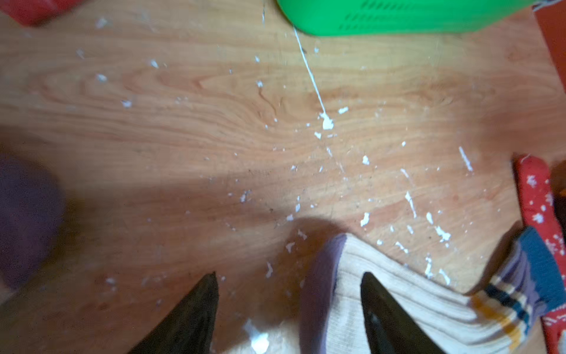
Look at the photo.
Input: Measure the sideways offset of the sock at (484, 322) from the jaws.
Output: Right: 16.8 cm
Input: How far forward of the tool tip is the sock at (484, 322), along the tool axis?
Output: 3.3 cm
Input: To line the tool tip up with the sock at (484, 322), do you move up or down in the image?
Output: Down
